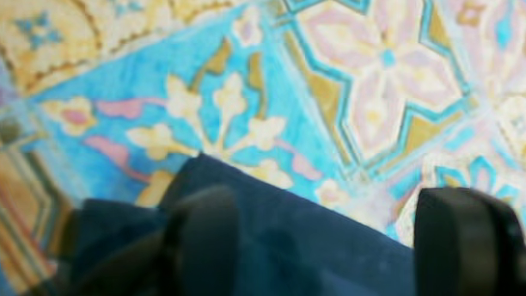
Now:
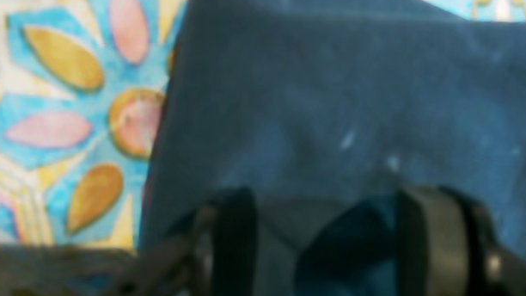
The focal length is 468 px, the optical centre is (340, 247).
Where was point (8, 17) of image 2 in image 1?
[435, 166]
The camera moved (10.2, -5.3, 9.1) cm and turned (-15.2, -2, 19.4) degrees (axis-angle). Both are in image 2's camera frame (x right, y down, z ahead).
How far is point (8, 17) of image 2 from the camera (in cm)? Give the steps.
Match in image 1: (435, 166)
Lens distortion: small
With the camera's turn undone = (435, 166) rotated by (15.2, 2, -19.4) degrees = (404, -4)
Shift in x = 404 - 8 = 396 px
Pixels from centre = 404 - 340 = 64 px
Depth = (focal length * move right - pixels from centre * move ahead) / shift = (468 * 10.2 - 64 * 9.1) / 396 = (4773.6 - 582.4) / 396 = 4191.2 / 396 = 10.6 cm
